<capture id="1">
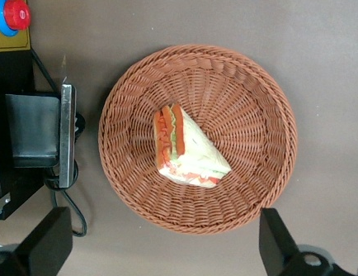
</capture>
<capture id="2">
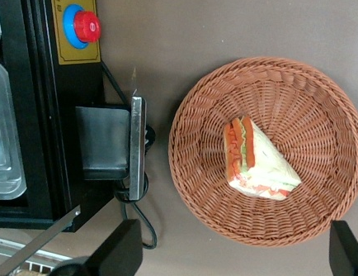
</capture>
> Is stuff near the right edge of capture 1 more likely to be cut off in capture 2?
yes
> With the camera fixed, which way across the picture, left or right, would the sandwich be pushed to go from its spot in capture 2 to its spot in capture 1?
left
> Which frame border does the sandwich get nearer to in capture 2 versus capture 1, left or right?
right
